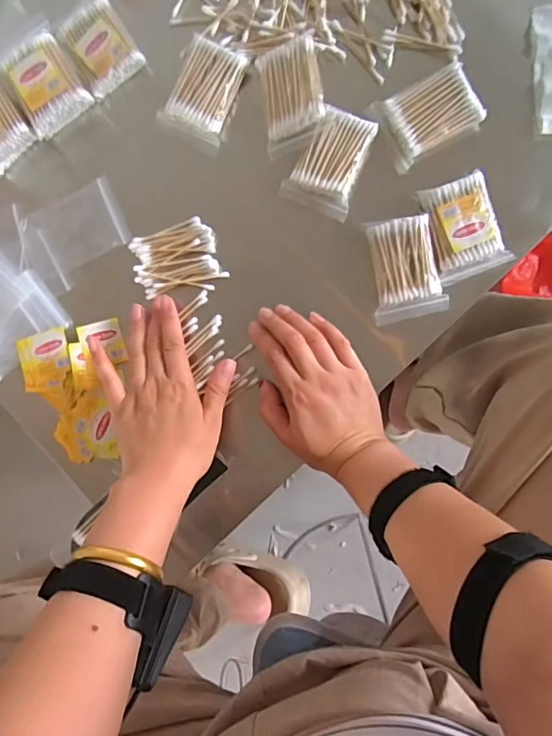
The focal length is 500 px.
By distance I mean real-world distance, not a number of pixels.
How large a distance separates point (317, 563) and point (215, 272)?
2.107 ft

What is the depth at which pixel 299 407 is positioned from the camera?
42.7cm

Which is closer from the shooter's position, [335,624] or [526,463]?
[526,463]

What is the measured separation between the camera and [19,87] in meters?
0.444

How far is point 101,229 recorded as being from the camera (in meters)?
0.475

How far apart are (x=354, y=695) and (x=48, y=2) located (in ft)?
2.238

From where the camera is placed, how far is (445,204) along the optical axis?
1.433 ft

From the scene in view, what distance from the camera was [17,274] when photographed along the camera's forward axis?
18.89 inches

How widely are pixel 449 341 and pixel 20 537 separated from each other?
868 millimetres

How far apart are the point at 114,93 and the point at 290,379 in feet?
1.073

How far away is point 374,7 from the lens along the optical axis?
19.74 inches

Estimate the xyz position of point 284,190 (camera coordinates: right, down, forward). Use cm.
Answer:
(0.8, -16.5, 46.1)

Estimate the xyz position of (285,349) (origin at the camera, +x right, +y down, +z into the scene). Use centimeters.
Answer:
(0.8, -1.6, 43.1)

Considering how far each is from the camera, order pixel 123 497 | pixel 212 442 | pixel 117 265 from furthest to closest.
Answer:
pixel 117 265 > pixel 212 442 > pixel 123 497

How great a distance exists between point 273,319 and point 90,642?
277mm

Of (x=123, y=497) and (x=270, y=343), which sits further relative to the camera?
(x=270, y=343)

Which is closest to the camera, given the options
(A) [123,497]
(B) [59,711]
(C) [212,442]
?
(B) [59,711]

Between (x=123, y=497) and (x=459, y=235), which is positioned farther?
(x=459, y=235)

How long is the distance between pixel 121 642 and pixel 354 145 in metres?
0.426

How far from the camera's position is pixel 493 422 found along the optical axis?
1.450 ft

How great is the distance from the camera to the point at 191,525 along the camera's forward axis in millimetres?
482

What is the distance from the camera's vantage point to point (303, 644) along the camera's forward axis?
479 millimetres

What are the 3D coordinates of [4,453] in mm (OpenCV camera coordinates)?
(-529, 168, 969)
